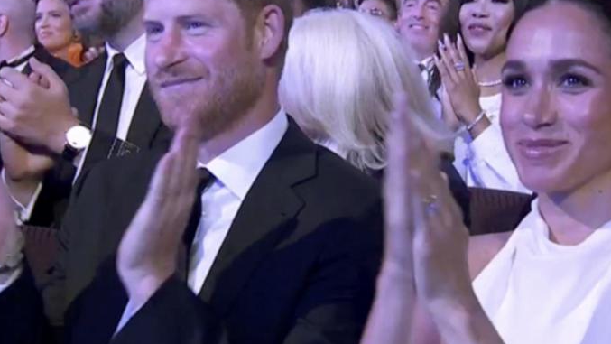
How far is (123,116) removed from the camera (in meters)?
3.13

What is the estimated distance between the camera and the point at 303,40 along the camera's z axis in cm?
263

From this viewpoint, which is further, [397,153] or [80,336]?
[80,336]

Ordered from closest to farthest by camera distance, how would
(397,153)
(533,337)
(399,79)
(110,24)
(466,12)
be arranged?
(397,153), (533,337), (399,79), (110,24), (466,12)

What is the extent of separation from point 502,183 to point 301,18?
1.14 meters

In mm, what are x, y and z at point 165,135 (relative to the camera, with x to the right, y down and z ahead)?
(-311, -80, 2960)

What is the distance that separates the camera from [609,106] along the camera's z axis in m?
1.94

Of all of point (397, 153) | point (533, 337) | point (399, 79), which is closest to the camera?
point (397, 153)

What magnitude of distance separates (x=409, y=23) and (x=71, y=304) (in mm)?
3716

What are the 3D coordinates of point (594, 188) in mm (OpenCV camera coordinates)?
(426, 24, 1952)

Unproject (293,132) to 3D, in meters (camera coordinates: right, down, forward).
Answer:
(-0.02, -0.06, 2.14)

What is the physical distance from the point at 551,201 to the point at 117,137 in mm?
1298

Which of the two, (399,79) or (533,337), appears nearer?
(533,337)

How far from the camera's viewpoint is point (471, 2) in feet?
15.5

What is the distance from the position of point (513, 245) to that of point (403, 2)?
3875 millimetres

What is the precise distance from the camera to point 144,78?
10.3 ft

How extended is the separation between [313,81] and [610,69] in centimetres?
80

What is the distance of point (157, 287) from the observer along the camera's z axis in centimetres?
183

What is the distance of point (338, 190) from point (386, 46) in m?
0.68

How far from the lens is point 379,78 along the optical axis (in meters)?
2.64

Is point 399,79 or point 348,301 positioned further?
point 399,79

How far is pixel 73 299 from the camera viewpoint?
2.13 metres

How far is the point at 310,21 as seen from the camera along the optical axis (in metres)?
2.69
